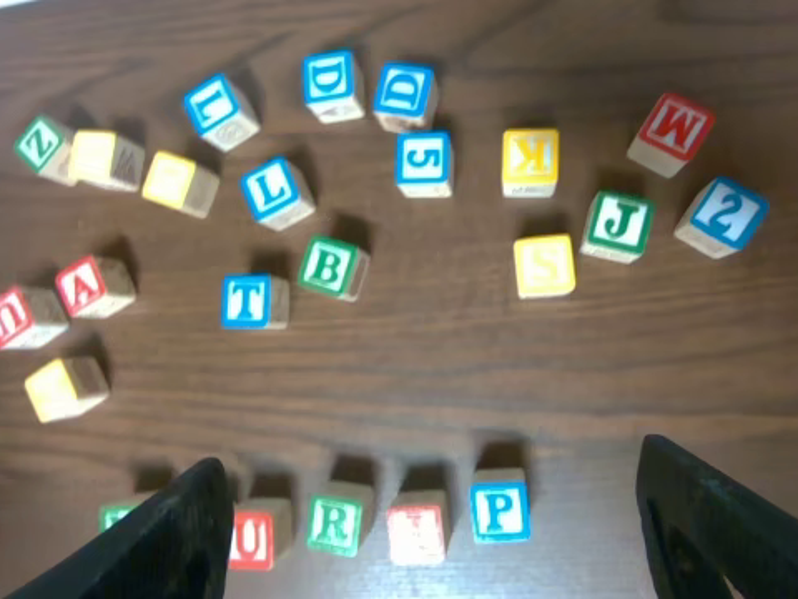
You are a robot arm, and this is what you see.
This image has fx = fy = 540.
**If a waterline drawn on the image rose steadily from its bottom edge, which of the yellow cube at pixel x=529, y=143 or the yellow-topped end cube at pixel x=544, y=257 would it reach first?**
the yellow-topped end cube

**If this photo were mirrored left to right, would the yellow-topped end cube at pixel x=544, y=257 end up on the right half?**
no

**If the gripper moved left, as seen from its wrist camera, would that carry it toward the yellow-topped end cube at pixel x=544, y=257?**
no

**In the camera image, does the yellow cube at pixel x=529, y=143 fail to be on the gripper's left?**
yes

